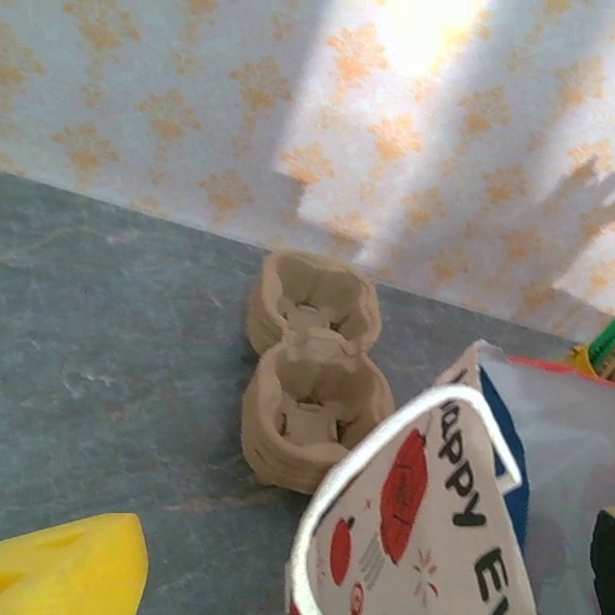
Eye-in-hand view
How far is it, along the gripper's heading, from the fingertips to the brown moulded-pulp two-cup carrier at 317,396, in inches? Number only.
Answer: 12.2
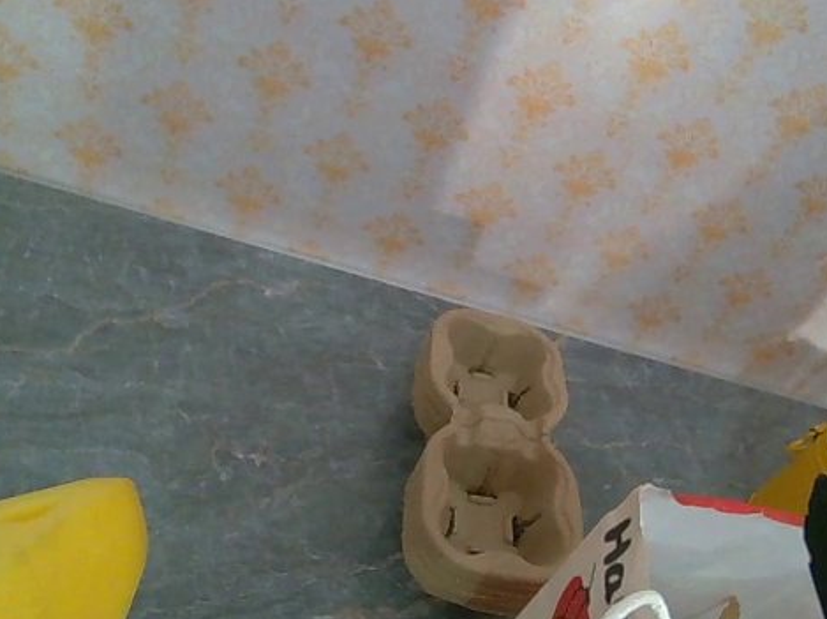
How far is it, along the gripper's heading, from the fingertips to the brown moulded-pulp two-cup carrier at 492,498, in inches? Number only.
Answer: 11.4
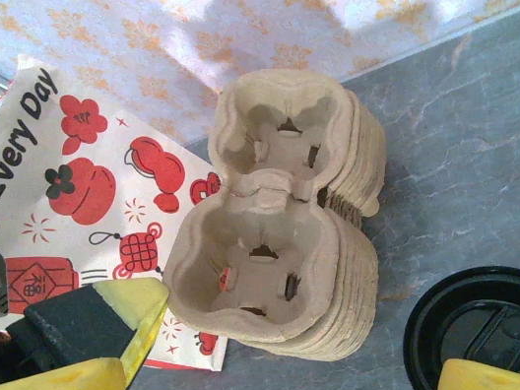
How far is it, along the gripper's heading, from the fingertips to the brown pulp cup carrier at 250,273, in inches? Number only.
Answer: 7.1
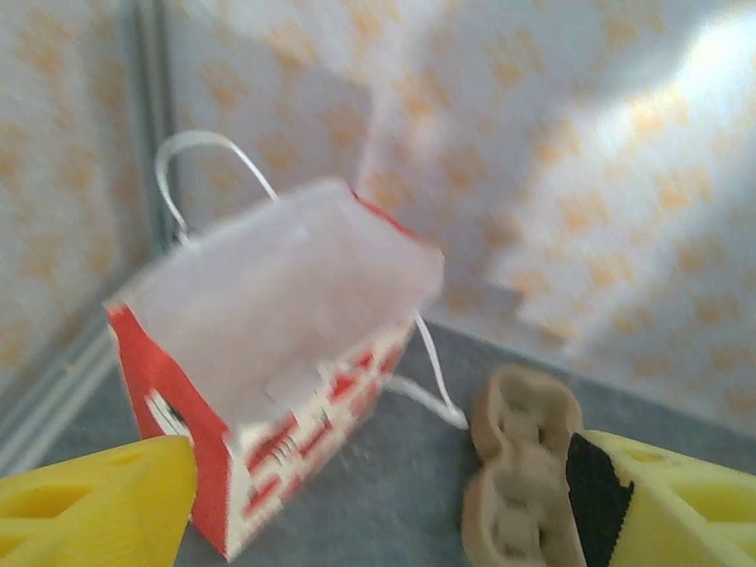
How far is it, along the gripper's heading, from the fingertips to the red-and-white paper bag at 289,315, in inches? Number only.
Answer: 8.4
